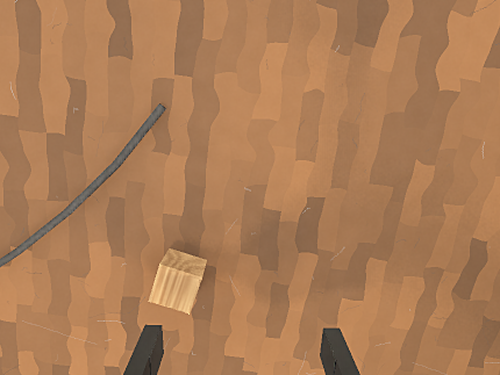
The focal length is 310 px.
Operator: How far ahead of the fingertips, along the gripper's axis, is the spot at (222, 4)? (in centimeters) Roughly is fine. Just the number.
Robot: 6
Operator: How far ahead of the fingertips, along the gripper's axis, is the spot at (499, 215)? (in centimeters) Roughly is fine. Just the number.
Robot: 5
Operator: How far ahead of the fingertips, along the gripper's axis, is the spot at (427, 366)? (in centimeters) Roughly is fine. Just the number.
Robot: 5
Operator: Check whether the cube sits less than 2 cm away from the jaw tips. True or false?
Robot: False.
